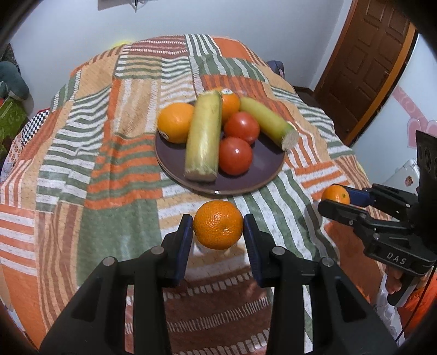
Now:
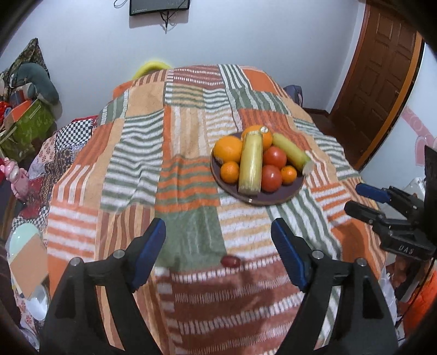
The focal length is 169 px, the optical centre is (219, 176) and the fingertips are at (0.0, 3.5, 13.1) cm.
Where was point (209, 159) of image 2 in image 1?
[154, 136]
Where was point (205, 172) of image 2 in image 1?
[147, 152]
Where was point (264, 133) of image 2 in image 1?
[226, 95]
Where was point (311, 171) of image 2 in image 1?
[294, 145]
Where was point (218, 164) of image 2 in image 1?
[163, 140]
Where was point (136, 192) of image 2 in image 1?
[65, 185]
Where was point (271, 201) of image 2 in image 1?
[236, 190]
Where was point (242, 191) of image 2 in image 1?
[190, 176]
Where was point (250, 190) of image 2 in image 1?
[198, 173]
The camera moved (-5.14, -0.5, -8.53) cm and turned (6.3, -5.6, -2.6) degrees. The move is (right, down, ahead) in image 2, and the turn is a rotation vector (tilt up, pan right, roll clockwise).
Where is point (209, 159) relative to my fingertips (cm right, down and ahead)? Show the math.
Match in image 1: (154, 136)
Lens distortion: too large to triangulate
Estimated depth ≈ 33.3 cm
Right of the camera ≈ -1.9 cm
Down from the camera ≈ -3.2 cm
From the fingertips = (right, down, depth) − fingertips = (-1.9, -3.2, 33.3) − (0.0, 3.5, 13.1) = (-1.9, -6.7, 20.2) cm
Would the fingertips close on that exact spot? no
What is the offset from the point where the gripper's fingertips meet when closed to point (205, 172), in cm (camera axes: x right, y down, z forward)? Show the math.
Match in image 1: (147, 152)
Lens distortion: too large to triangulate
Estimated depth ≈ 31.1 cm
Right of the camera = (x − centre x) × depth / focal length = (205 − 219) × 31.1 / 169 = -2.6 cm
Down from the camera = (y − centre y) × depth / focal length = (172 − 176) × 31.1 / 169 = -0.7 cm
From the fingertips = (right, down, depth) − fingertips = (-2.6, -0.7, 31.1) − (0.0, 3.5, 13.1) = (-2.6, -4.2, 18.0) cm
Would the fingertips close on that exact spot? no
